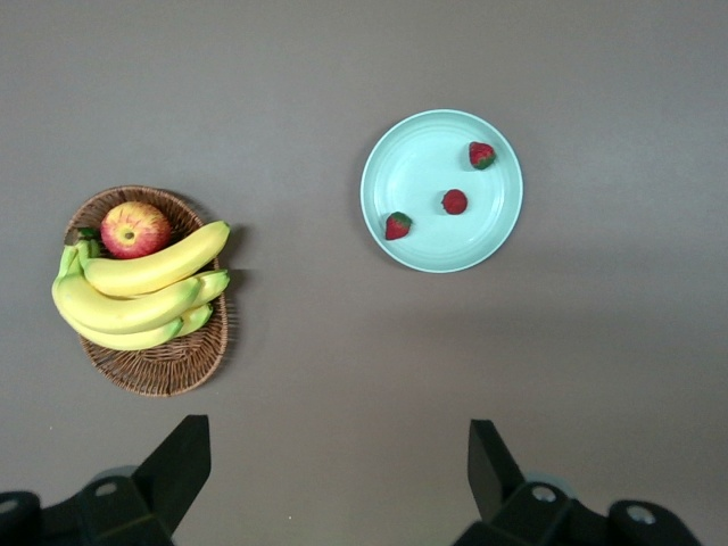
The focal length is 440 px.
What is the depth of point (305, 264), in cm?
58.8
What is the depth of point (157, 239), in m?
0.523
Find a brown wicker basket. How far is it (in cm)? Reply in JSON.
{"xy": [160, 369], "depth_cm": 60.5}
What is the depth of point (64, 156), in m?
0.573
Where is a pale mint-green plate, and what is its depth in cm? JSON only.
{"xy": [419, 172], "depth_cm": 55.7}
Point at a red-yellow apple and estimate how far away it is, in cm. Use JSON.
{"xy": [134, 229], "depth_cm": 51.4}
